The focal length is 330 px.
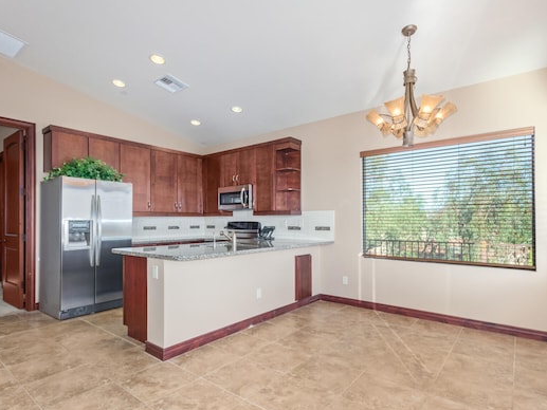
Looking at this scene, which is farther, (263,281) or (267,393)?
(263,281)

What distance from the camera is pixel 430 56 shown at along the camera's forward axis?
3367 mm

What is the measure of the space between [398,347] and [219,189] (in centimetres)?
363

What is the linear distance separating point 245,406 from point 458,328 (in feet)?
8.99

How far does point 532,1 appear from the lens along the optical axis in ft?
8.76

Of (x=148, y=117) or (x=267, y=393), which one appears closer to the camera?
(x=267, y=393)

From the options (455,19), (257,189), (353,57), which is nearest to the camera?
(455,19)

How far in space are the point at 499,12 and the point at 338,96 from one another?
1.83 metres

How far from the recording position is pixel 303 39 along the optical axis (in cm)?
325

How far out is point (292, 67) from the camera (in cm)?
373

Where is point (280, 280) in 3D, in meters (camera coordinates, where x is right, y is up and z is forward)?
(0.08, -0.93, 4.17)

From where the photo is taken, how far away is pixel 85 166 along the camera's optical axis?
413cm

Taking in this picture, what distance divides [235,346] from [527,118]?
3.66m

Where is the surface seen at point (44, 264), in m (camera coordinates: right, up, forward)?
(-2.95, -0.77, 4.13)

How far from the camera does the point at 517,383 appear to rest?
2.61m

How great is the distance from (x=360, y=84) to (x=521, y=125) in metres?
1.66

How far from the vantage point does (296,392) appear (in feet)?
7.75

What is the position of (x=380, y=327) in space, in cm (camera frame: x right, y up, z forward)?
(116, -134, 380)

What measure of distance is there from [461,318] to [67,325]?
4.39 meters

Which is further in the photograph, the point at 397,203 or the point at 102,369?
the point at 397,203

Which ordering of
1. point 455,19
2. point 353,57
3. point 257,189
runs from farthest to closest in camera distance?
point 257,189 > point 353,57 > point 455,19

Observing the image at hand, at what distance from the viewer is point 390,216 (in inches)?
175

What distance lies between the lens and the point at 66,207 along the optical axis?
387 cm
